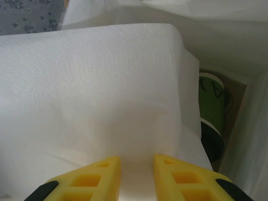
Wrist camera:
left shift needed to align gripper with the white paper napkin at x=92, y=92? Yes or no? Yes.
